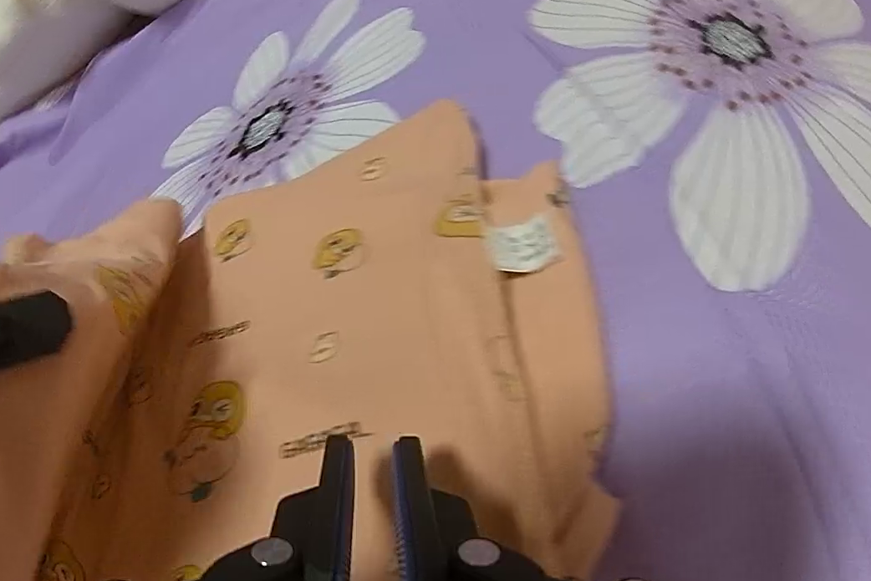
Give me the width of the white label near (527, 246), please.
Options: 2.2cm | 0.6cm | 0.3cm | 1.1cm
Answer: 2.2cm
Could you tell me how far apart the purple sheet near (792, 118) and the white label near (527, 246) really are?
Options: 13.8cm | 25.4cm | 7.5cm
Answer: 13.8cm
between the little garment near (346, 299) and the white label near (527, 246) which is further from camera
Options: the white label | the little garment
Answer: the little garment
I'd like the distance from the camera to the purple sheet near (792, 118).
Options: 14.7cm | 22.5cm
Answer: 14.7cm
